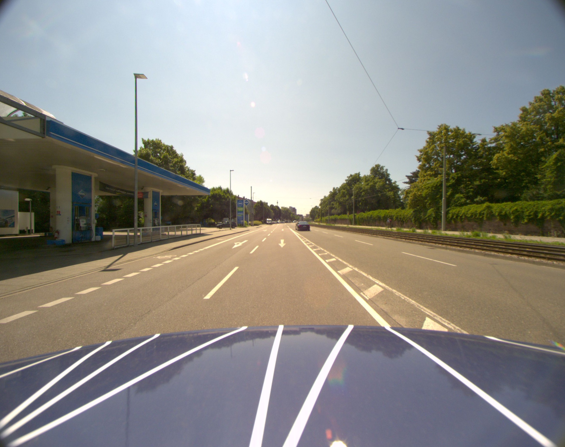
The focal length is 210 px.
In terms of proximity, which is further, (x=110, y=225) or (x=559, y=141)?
(x=110, y=225)

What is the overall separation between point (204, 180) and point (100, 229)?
5317 centimetres

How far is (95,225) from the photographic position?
14.3 meters

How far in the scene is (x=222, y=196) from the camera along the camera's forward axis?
55855mm

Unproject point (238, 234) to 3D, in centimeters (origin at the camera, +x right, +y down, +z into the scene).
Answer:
(-568, 142, 2664)

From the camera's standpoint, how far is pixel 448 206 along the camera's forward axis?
2659 cm

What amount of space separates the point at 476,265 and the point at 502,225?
18.4 meters

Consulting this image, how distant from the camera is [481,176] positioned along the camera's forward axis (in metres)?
25.4

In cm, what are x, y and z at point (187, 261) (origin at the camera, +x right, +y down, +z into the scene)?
(-420, 168, 913)

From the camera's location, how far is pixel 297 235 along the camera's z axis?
2146cm

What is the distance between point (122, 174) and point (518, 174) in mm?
43765

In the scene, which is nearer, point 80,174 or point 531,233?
point 80,174

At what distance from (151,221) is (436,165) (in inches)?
1464

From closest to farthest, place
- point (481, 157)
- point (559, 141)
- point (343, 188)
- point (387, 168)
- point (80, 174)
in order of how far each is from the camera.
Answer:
point (80, 174) → point (559, 141) → point (481, 157) → point (387, 168) → point (343, 188)

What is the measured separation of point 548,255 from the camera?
30.2ft

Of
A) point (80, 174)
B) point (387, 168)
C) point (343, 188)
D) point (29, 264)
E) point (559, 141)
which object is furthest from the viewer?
point (343, 188)

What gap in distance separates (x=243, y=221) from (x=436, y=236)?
40.9 m

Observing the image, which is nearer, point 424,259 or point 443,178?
point 424,259

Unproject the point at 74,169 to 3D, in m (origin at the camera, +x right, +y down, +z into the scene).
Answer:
(-12.34, -3.22, 12.19)

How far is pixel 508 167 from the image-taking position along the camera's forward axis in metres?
23.0

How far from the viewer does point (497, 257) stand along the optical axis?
9.10 m

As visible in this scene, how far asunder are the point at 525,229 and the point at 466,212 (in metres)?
5.54

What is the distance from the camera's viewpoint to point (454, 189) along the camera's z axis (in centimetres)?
2649
